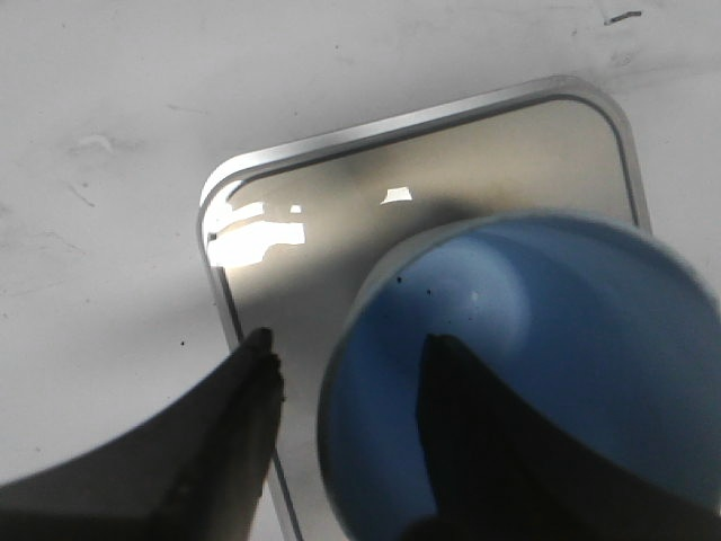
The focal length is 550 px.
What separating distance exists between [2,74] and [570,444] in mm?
220

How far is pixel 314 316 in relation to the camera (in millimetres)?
176

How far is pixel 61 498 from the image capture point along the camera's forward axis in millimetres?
61

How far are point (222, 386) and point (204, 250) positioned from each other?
3.40 inches

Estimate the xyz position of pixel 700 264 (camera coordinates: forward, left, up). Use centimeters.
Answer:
(22.1, -13.4, -0.7)

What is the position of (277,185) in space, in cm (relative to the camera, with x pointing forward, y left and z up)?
(17.1, 2.6, 1.9)

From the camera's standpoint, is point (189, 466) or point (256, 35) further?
point (256, 35)

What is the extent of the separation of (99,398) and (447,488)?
0.512 ft

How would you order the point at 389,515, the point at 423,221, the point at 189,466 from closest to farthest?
the point at 189,466
the point at 389,515
the point at 423,221

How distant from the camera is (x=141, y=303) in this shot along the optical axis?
211 mm

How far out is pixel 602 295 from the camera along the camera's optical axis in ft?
0.531

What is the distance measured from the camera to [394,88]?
20.8cm

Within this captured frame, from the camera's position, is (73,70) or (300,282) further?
(73,70)

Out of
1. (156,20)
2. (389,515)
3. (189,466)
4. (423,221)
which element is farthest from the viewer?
(156,20)

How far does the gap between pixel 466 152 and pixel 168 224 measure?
114mm

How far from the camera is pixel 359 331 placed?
178 millimetres

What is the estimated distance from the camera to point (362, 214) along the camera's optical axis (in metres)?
0.173

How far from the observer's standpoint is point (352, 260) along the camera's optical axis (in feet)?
0.572

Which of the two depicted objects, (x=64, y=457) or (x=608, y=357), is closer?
(x=608, y=357)

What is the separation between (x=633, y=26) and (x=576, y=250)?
10.4cm

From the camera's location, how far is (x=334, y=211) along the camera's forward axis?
172 mm

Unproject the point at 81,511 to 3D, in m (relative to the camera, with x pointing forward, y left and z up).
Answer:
(0.058, 0.029, -0.028)

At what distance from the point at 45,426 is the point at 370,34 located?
0.192 m
